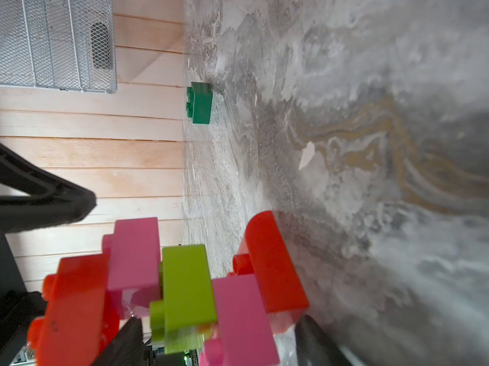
How far does the pink brick at [133, 249] sit from the gripper fingertips in cm? -> 4.9 centimetres
